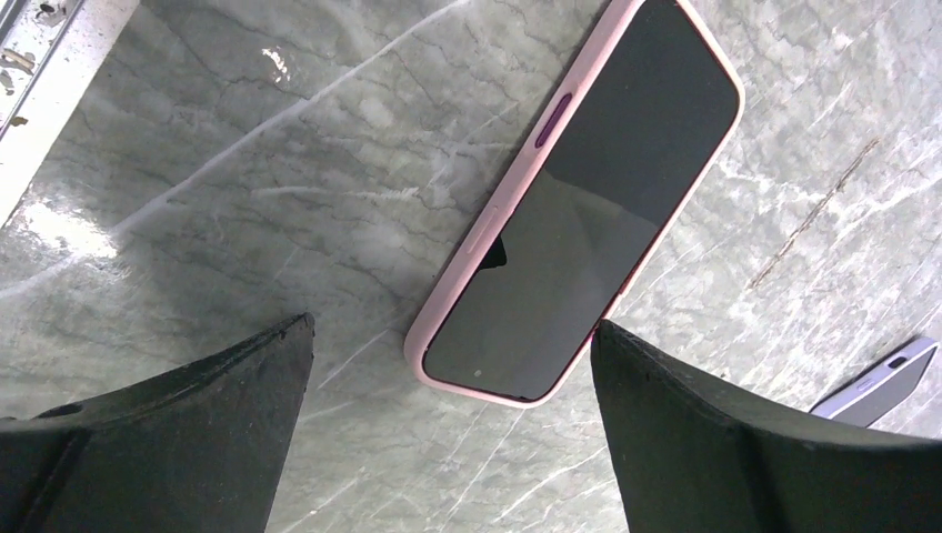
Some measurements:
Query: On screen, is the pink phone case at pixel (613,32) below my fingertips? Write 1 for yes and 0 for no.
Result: 0
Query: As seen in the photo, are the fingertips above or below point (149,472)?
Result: above
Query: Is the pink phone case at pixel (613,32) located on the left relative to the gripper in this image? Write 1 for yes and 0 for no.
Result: 0
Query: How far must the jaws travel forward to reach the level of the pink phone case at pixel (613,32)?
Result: 6.5 centimetres
